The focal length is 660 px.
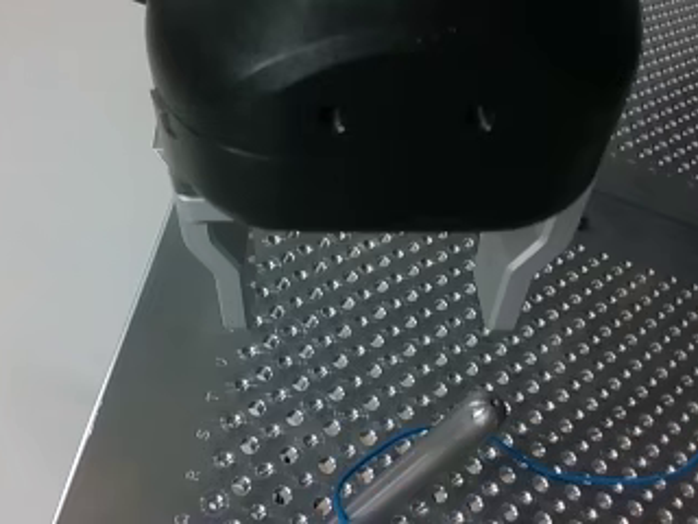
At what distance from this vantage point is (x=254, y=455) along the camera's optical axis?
1.031 ft

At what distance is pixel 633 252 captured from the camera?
1.689 ft

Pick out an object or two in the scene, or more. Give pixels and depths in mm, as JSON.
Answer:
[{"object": "post", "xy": [428, 444], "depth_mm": 195}]

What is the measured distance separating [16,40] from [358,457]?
0.34 m

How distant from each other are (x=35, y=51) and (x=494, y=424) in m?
0.39

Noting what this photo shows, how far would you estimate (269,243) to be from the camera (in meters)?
0.40

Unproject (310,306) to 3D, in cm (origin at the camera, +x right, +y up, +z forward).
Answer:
(-2.2, -2.6, 37.8)

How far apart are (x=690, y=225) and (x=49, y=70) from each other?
0.50 m

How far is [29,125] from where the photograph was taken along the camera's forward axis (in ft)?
1.29

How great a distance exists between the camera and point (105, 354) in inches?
12.65

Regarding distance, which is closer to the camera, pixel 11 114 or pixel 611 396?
pixel 11 114

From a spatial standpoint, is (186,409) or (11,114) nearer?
(186,409)

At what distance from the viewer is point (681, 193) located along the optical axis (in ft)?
1.93

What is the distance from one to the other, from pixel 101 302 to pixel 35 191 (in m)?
0.08

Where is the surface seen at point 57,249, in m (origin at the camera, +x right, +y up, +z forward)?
(-0.154, 0.006, 0.346)

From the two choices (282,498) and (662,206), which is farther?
(662,206)

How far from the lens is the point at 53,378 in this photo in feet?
1.00

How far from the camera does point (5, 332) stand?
310 mm
